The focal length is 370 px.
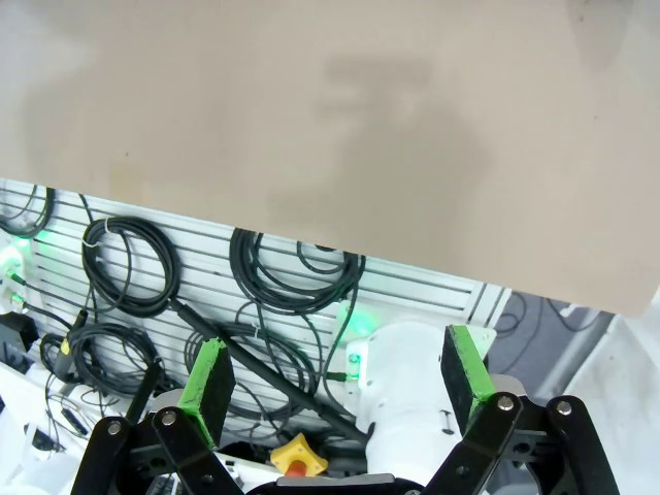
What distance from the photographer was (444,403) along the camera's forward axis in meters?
0.417

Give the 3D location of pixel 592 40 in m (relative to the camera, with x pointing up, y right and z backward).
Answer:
(0.185, 0.223, -0.224)

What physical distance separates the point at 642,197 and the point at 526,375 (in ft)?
4.962

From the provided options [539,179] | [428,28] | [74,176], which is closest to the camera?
[428,28]

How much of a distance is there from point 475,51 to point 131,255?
1.754 feet

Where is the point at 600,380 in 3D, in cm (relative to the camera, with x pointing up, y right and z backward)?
(-53.9, 117.7, -127.6)

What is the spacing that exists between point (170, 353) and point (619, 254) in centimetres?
69.3

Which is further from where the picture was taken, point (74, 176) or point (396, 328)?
point (396, 328)

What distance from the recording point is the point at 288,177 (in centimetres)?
31.1

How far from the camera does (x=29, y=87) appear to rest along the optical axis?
0.282 meters

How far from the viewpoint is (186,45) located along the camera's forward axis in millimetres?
264

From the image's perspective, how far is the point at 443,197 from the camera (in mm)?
305

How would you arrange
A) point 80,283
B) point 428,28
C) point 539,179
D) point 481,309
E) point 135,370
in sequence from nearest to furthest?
point 428,28 → point 539,179 → point 481,309 → point 80,283 → point 135,370

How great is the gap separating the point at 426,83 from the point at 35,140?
1.341 feet

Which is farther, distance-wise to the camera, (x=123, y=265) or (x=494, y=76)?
(x=123, y=265)

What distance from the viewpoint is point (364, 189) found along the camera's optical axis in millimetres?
309

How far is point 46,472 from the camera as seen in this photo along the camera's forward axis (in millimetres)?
567

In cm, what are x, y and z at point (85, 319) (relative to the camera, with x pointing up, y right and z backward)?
(-11.3, -44.9, -57.2)

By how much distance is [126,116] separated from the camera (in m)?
0.295

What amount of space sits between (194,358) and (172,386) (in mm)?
106

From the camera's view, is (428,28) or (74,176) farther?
(74,176)

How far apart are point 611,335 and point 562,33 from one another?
5.124 ft

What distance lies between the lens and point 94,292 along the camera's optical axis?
22.36 inches
